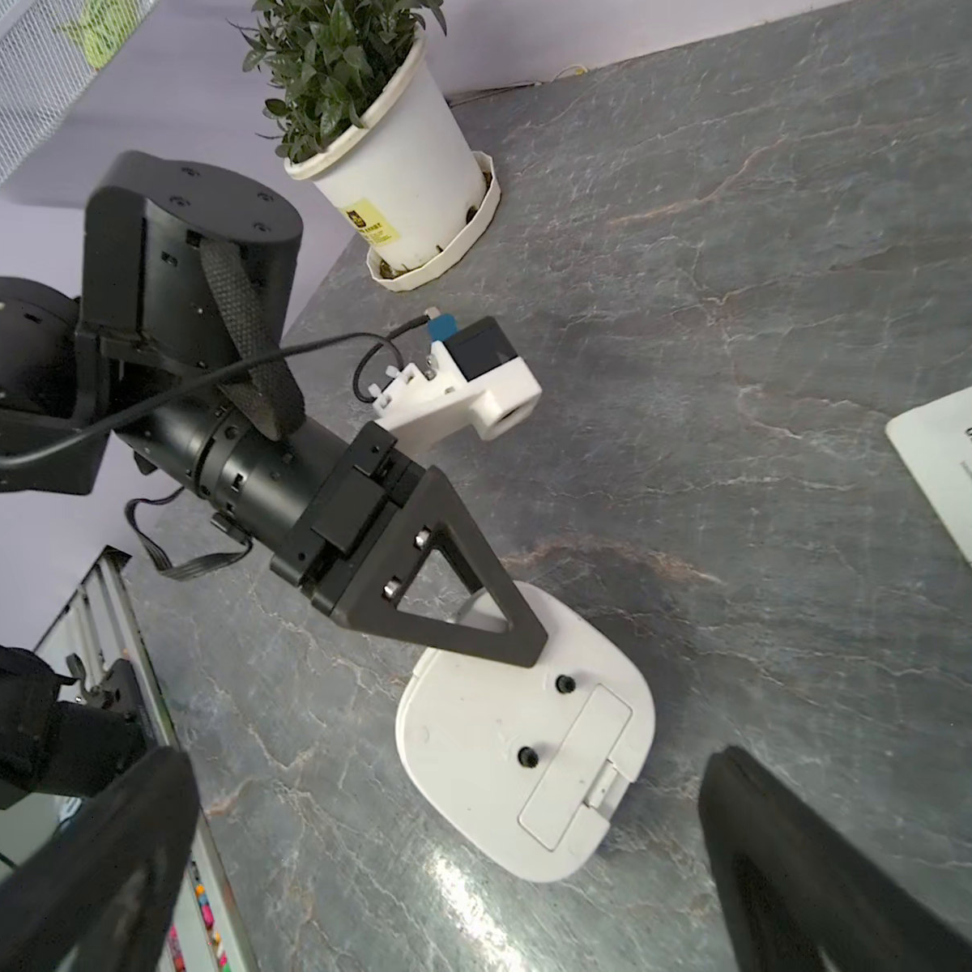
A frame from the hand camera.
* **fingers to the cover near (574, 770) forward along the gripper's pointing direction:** 0.08 metres
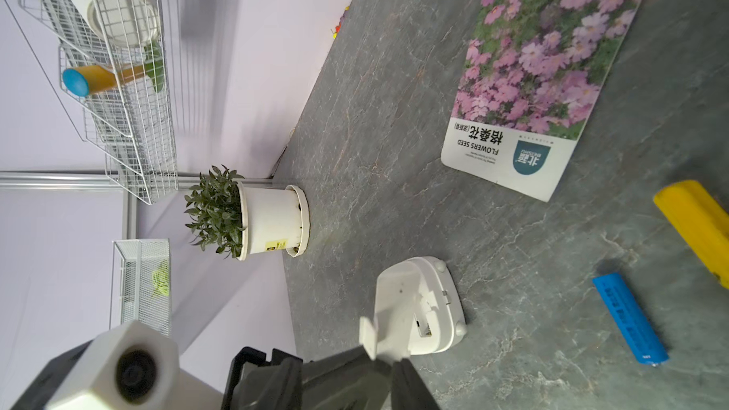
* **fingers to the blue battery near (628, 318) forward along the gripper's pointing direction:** 0.06 metres
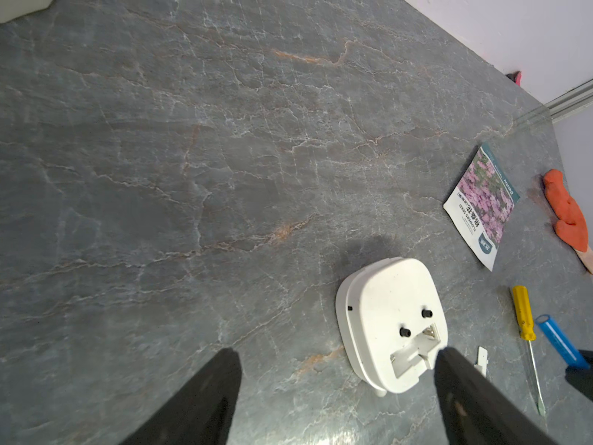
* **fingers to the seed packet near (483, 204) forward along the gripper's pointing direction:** 0.27 metres
